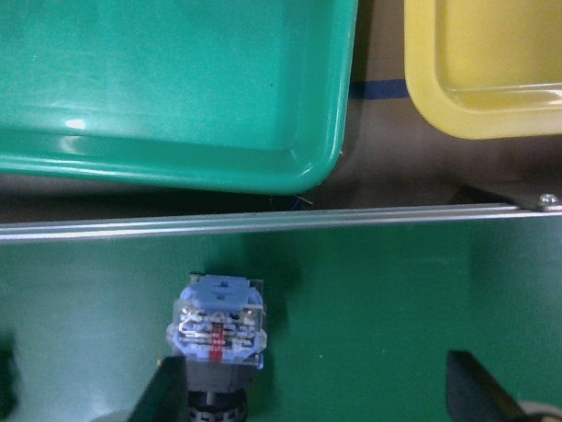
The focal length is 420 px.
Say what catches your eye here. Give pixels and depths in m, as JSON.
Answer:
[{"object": "yellow-capped push-button switch", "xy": [217, 329], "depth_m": 0.161}]

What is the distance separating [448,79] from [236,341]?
174 millimetres

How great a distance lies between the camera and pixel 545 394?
0.189 metres

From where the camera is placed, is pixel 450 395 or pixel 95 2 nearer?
pixel 450 395

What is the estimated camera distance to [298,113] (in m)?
0.231

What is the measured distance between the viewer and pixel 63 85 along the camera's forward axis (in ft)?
0.752

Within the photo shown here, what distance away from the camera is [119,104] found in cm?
23.2

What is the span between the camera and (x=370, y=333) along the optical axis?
0.184 metres

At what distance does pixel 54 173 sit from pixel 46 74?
5.7 cm

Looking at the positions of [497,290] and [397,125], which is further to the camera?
[397,125]

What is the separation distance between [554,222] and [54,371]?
22.4 cm

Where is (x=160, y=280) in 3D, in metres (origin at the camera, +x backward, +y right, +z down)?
(-0.179, -0.051, 0.029)

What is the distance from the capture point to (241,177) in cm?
21.6

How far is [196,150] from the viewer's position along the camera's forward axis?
231 millimetres

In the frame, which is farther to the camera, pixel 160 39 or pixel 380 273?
pixel 160 39

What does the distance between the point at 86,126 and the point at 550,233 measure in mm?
234

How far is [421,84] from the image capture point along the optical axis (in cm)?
20.4

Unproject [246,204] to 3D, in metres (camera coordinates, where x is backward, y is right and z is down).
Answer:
(-0.244, -0.020, -0.004)
